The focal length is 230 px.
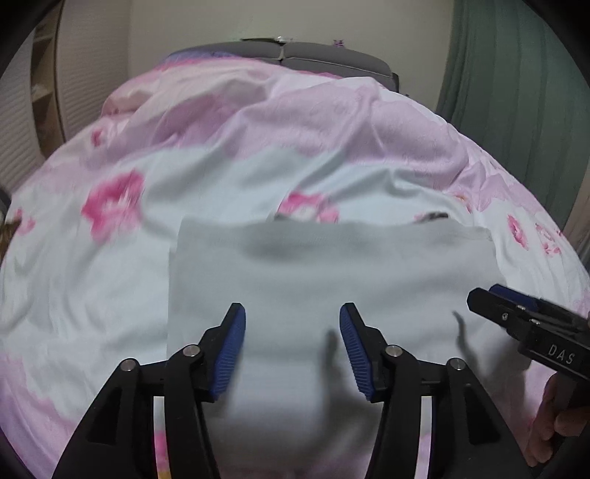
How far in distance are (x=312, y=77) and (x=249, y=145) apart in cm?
17.3

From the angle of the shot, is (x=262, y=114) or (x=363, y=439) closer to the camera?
(x=363, y=439)

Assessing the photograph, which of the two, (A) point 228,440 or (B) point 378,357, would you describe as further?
(A) point 228,440

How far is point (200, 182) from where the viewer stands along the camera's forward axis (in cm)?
19.3

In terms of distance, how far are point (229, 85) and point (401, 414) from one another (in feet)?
1.062

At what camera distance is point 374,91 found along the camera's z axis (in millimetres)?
237

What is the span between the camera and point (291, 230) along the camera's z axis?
17.6 cm

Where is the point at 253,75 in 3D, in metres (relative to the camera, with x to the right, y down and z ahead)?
(-0.053, -0.243, 0.242)

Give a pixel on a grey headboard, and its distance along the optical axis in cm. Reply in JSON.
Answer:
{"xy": [317, 59], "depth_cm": 120.2}

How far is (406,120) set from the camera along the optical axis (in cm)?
23.2

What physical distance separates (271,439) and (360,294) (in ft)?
0.381

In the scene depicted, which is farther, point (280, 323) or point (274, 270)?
point (274, 270)

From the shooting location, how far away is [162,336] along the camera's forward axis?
125mm

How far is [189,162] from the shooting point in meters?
0.184

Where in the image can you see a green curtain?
(516, 92)

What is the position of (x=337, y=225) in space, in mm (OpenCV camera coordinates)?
(39, -21, 190)

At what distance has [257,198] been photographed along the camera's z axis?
205 millimetres

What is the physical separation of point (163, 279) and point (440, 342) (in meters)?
0.212

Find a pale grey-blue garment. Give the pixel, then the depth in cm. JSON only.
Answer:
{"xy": [317, 280], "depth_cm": 16.4}

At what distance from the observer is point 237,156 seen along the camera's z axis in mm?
210
